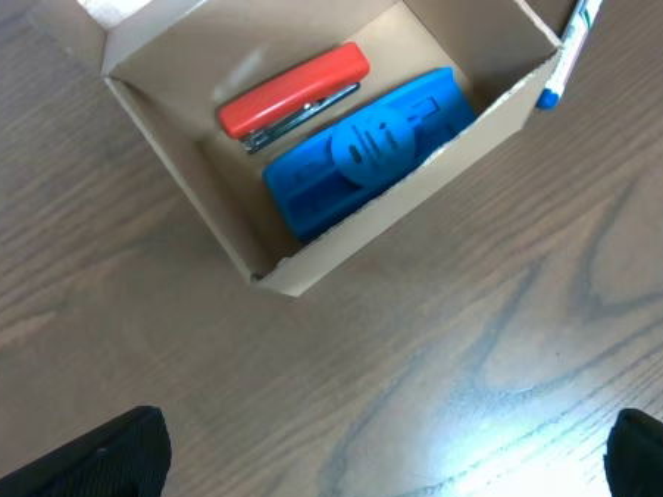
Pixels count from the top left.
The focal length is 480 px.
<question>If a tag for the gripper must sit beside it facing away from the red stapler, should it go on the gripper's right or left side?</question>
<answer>right</answer>
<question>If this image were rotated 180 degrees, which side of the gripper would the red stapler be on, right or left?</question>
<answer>right</answer>
